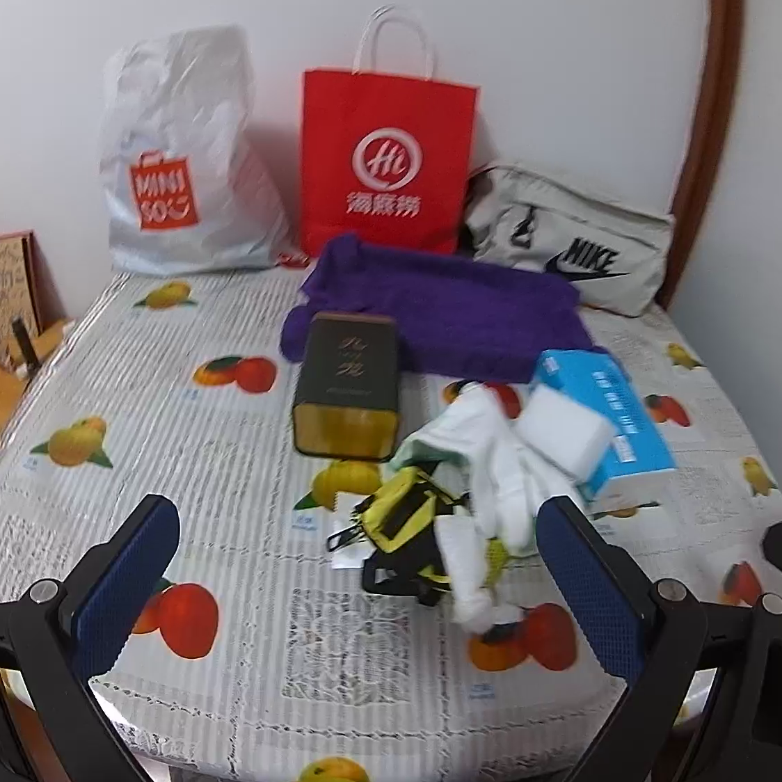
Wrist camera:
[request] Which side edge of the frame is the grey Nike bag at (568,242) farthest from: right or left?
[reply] left
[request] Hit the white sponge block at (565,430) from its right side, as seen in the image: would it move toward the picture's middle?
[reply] yes
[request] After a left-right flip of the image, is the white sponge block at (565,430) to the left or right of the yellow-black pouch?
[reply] left
